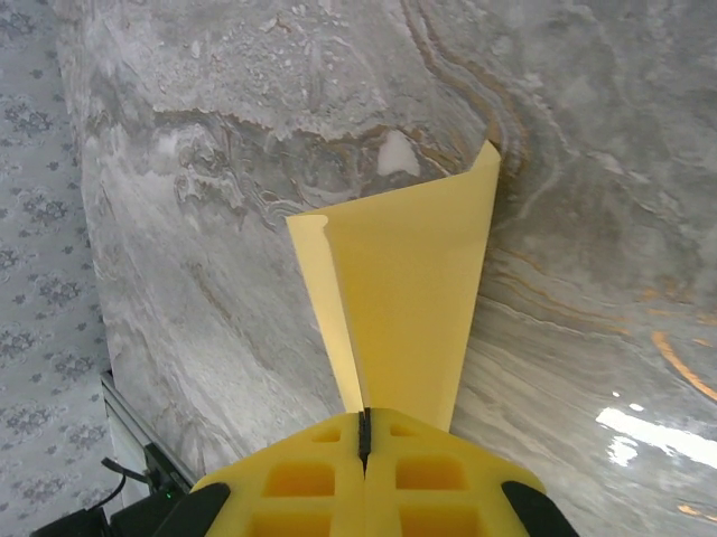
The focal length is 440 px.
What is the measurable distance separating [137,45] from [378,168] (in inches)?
10.78

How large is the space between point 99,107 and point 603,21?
0.468 meters

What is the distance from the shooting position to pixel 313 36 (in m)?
0.194

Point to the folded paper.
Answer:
(406, 297)

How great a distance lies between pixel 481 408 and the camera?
6.49 inches

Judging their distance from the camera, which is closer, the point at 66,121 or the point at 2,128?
the point at 2,128

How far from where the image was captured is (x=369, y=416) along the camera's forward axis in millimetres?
86

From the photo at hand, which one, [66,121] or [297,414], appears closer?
[297,414]

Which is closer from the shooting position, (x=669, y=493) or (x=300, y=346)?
(x=669, y=493)

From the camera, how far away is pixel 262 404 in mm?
294

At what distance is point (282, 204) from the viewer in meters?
0.234

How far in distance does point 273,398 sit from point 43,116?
535 millimetres

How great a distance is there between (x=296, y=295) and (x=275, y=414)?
0.093 m

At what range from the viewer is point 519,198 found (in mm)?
139

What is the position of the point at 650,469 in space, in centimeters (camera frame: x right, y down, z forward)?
(8.4, 5.8, 12.5)

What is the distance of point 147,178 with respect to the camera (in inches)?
14.62

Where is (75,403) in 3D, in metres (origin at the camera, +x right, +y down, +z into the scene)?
(-0.426, 0.201, 0.648)

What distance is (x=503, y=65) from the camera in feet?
0.442
